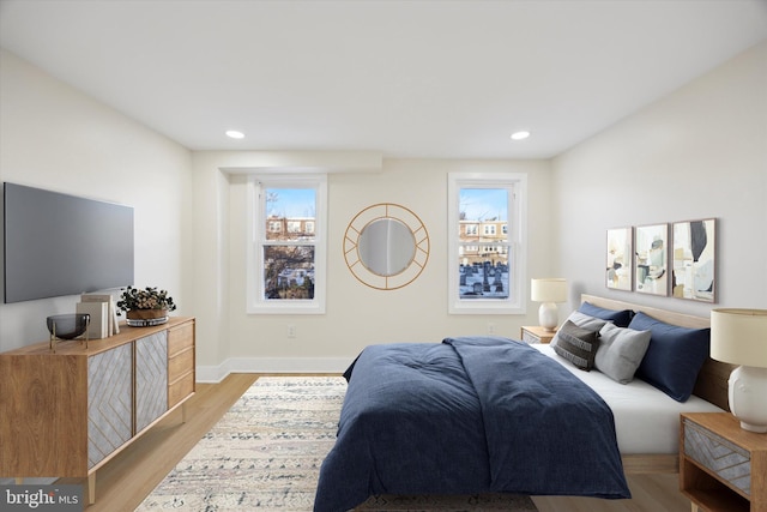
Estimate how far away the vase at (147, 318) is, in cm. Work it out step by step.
Endpoints: (125, 318), (168, 318)
Actual size ≈ 31.5 cm
Size in the image = 168 - 125 = 43 px
Focal length ≈ 380 px
Depth = focal length * actual size / size in the image = 380 * 31.5 / 43 = 278.4 cm
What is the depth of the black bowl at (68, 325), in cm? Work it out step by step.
Endpoints: (46, 326), (89, 323)
Actual size ≈ 25.6 cm
Size in the image = sqrt((89 - 46)^2 + (326 - 323)^2) = 43 px
Depth = focal length * actual size / size in the image = 380 * 25.6 / 43 = 226.2 cm
